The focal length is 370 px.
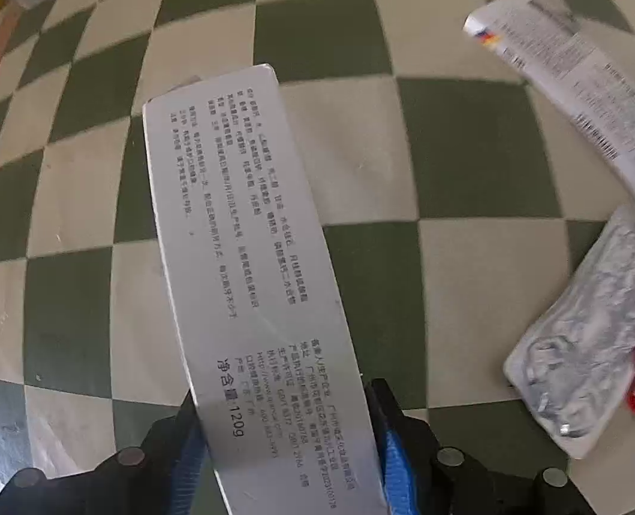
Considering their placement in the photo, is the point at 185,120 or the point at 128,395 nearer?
the point at 185,120

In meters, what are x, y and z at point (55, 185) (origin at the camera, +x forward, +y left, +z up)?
(0.188, 0.165, 0.051)

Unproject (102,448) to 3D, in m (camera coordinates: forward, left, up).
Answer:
(0.150, 0.113, -0.100)

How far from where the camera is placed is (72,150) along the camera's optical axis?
19.2 centimetres

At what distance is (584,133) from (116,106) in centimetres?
28.1

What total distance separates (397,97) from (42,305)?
0.23 m

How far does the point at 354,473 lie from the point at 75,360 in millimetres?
161

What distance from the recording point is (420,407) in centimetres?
14.3

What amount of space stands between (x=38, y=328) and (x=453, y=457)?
0.22 m

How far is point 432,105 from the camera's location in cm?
17.1

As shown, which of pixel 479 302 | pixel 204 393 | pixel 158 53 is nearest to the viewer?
pixel 204 393

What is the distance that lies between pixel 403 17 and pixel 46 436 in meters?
0.33

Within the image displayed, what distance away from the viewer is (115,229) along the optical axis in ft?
0.57

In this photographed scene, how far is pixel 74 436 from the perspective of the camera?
15.3cm

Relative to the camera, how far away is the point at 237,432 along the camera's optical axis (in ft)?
0.30

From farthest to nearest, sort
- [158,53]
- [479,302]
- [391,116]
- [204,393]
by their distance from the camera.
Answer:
[158,53] → [391,116] → [479,302] → [204,393]

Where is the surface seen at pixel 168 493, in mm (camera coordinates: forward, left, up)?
(60, 31, -49)

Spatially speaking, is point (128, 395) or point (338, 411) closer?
point (338, 411)

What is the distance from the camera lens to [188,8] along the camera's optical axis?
0.685 ft

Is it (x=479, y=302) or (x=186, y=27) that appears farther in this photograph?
(x=186, y=27)

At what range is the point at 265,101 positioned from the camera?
0.374 ft

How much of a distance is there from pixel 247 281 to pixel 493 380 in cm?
11.3

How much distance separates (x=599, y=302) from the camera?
0.14 metres
